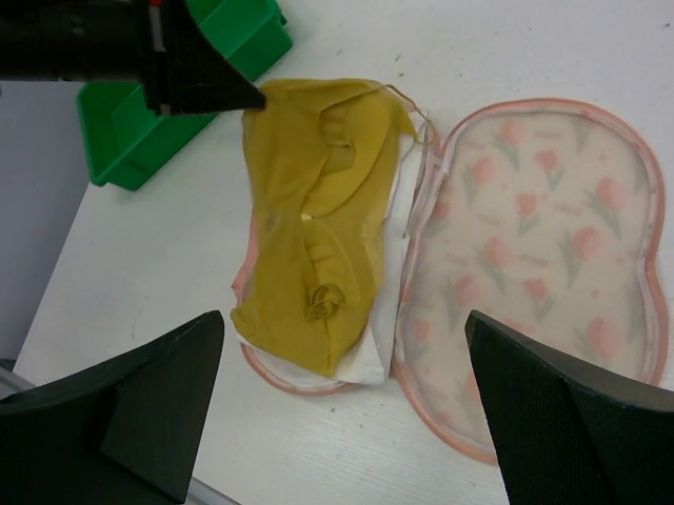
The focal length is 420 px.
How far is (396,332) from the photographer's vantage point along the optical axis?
377 millimetres

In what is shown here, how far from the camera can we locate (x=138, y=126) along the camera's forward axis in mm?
700

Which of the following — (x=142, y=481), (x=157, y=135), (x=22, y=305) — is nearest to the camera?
(x=142, y=481)

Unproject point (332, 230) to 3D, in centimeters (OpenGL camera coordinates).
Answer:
(-1.2, 2.6, -38.4)

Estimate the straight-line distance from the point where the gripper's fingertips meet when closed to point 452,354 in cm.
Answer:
23.8

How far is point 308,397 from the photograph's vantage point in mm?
410

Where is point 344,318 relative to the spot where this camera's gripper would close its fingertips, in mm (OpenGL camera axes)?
(1, -34, -219)

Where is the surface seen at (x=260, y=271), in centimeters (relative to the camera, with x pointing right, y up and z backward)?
(-8.4, -1.3, -41.3)

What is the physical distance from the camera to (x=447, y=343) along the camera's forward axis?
36.3cm

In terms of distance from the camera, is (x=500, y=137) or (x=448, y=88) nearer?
(x=500, y=137)

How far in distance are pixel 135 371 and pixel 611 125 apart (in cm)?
40.7

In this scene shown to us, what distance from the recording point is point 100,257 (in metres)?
0.645

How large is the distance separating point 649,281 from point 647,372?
68mm

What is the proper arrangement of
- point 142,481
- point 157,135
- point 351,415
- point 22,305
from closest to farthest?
point 142,481 < point 351,415 < point 157,135 < point 22,305

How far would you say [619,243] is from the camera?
1.066ft

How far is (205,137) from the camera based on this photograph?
613 mm

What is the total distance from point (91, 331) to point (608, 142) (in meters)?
0.680

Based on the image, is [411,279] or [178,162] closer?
[411,279]

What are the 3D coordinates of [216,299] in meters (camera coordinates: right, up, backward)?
(-0.157, -0.049, -0.505)

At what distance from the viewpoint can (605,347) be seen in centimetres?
30.9

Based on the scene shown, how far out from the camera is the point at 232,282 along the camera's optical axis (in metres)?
0.501

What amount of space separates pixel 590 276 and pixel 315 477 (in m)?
0.298

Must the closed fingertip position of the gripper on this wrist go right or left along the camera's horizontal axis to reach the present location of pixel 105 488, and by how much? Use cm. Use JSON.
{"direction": "left", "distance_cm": 4.4}

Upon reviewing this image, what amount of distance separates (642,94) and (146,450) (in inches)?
17.19

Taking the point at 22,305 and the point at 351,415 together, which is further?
the point at 22,305

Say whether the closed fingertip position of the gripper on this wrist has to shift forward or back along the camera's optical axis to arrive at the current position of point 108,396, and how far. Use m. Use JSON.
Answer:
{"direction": "back", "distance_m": 0.071}

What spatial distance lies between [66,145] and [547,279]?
0.803 metres
